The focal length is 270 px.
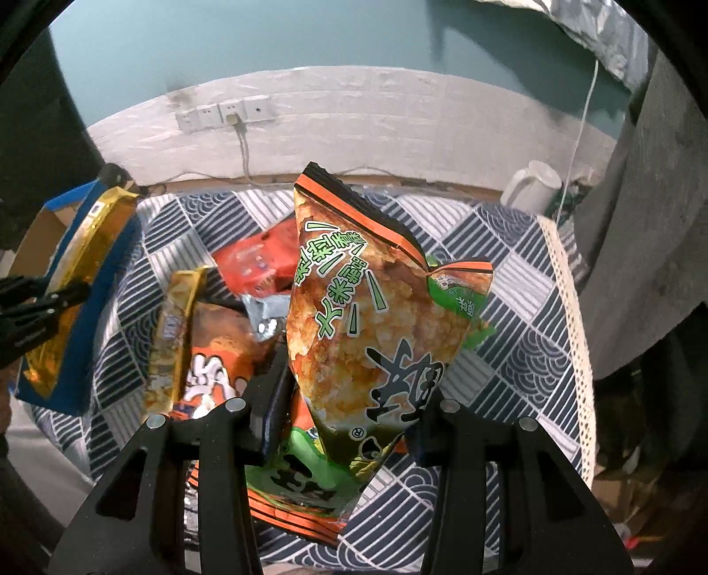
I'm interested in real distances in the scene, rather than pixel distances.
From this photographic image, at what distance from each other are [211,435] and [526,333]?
311 millimetres

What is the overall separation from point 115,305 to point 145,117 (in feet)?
2.669

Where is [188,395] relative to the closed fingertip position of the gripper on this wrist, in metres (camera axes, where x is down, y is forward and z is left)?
(0.044, 0.039, 0.115)

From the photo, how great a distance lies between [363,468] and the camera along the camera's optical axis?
7.4 centimetres

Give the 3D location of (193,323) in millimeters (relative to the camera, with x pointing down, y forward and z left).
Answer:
(34, 225, 138)

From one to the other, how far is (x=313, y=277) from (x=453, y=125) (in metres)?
0.806

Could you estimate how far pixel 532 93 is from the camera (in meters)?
0.477

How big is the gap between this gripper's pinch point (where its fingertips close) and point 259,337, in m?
0.101

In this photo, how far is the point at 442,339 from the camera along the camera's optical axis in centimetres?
7.6

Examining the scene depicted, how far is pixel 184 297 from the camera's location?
251mm

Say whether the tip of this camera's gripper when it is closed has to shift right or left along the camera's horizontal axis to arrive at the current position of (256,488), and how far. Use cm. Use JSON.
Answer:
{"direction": "left", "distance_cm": 3.2}

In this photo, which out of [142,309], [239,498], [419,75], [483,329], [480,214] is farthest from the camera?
[419,75]

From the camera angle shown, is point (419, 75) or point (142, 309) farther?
point (419, 75)

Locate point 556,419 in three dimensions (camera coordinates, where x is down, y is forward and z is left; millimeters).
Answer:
(143, 200, -229)

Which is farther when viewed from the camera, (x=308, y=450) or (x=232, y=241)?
(x=232, y=241)

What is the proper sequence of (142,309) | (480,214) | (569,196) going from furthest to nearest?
1. (569,196)
2. (480,214)
3. (142,309)

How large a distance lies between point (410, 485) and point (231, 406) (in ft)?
0.670

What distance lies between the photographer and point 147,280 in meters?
0.281

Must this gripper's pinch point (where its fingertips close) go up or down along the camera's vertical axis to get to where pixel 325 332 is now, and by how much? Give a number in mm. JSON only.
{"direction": "up", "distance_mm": 24}

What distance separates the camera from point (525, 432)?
5.8 cm

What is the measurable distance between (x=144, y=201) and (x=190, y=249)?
175mm

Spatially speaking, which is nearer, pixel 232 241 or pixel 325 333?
pixel 325 333

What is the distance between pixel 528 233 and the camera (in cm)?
30.7

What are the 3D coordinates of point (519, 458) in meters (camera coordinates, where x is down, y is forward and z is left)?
(0.046, 0.051, -0.047)

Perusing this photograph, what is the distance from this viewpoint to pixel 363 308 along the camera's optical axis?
0.073 metres

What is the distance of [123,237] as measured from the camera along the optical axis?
0.316m
